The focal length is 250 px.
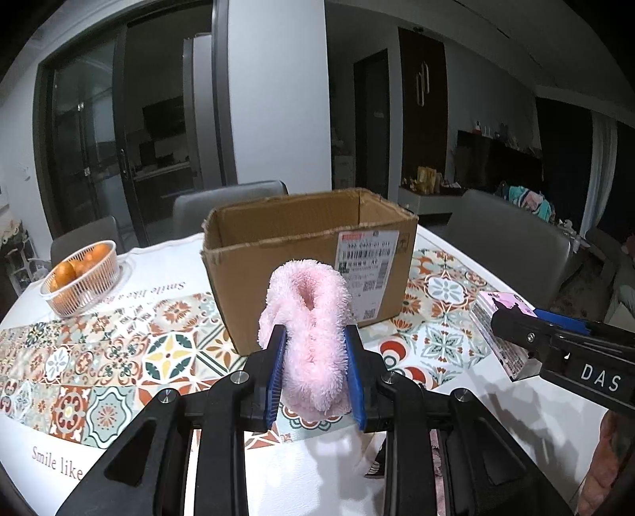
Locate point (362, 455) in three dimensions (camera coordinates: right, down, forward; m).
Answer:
(0.043, 0.180, 0.168)

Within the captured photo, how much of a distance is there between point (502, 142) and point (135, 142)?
5128mm

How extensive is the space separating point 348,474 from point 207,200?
71.6cm

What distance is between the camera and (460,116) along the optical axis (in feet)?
7.388

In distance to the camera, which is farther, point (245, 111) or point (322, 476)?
point (245, 111)

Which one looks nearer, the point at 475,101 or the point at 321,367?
the point at 321,367

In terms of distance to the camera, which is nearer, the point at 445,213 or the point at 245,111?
the point at 245,111

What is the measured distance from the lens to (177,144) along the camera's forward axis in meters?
2.816

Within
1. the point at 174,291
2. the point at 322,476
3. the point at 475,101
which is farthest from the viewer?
the point at 475,101

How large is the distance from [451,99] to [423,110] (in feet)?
1.701

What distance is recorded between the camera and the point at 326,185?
151.3 cm

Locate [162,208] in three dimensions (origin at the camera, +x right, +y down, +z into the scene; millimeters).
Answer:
(-2127, -708, 2836)

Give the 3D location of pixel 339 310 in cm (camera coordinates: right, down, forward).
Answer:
(1.1, 2.6, 11.8)

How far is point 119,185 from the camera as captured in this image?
225.7cm

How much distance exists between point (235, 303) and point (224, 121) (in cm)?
131.4

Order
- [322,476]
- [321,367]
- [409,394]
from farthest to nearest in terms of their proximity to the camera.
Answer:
[322,476], [321,367], [409,394]

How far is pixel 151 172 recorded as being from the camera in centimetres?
265.2

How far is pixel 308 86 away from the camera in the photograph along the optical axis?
118.1 cm

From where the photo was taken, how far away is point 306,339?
0.103 meters

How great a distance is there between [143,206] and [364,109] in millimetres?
3335

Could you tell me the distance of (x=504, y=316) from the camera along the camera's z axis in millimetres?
115

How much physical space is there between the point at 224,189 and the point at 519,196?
4.617 feet

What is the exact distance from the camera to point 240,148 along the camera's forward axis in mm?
1255
